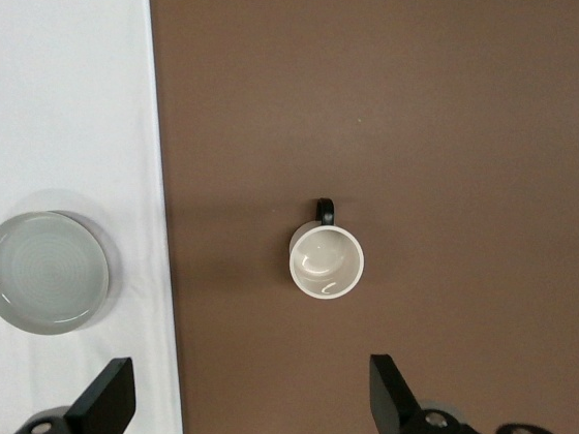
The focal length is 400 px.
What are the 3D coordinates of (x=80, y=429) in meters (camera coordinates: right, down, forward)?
(-0.059, 0.060, 0.110)

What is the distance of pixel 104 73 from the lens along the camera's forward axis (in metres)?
0.542

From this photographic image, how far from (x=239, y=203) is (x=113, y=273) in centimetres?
21.4

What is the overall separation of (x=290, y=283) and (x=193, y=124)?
0.878ft

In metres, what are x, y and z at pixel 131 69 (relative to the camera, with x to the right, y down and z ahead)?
(-0.217, -0.203, 0.543)

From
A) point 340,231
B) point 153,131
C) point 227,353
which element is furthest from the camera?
point 227,353

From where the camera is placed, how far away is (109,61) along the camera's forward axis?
1.771 feet

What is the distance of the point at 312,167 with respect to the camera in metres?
0.572

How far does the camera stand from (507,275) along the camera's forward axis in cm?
60.2

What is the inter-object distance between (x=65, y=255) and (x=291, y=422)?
1.395 ft

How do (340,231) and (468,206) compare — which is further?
(468,206)

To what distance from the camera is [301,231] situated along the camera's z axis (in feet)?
1.834

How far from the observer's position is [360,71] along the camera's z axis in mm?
555

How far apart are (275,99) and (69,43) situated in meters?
0.291

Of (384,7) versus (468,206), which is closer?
(384,7)

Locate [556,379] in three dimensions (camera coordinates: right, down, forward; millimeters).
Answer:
(415, 253, 627)

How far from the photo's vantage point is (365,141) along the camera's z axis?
569 mm

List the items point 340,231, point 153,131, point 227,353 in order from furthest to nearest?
1. point 227,353
2. point 153,131
3. point 340,231

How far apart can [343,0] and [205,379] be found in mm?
583

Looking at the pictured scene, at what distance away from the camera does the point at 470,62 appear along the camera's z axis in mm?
559

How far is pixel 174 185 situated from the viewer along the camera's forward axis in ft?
1.861

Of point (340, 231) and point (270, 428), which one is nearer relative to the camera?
point (340, 231)

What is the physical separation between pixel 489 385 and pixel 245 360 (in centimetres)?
38.0
